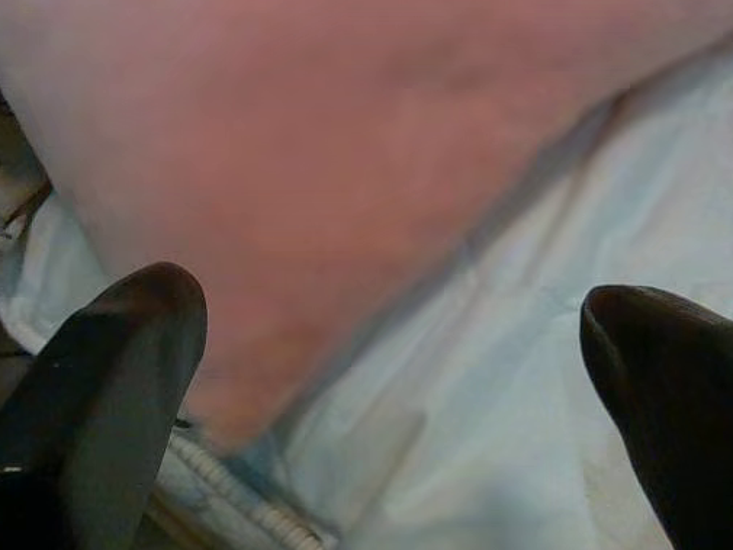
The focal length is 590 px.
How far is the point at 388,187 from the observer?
0.185 meters

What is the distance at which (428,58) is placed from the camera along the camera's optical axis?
180 mm

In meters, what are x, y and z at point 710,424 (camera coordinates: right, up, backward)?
(0.041, -0.018, -0.072)

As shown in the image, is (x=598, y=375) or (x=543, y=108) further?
(x=543, y=108)

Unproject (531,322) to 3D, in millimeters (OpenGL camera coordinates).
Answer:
(61, -18, -220)

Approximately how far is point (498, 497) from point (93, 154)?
17.5cm

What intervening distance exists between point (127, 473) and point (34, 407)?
0.016m

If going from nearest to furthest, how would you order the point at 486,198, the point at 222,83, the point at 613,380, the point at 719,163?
the point at 613,380
the point at 222,83
the point at 486,198
the point at 719,163

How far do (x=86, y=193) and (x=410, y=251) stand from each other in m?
0.111

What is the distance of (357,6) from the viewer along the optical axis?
6.78 inches

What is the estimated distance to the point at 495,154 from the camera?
200mm

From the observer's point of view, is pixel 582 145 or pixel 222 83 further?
pixel 582 145

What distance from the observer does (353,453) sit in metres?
0.214

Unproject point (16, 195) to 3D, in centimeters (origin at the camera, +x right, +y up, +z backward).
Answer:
(-16.8, 3.8, -27.3)

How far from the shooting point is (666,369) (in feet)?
0.264

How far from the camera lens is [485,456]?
0.666 feet

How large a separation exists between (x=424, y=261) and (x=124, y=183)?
10.3cm

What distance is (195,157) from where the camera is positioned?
176mm

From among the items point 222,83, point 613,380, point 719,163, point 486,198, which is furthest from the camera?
point 719,163

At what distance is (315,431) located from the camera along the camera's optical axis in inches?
8.67

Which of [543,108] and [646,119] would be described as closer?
[543,108]

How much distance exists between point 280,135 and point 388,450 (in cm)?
11.6

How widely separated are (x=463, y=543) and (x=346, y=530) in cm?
4.3
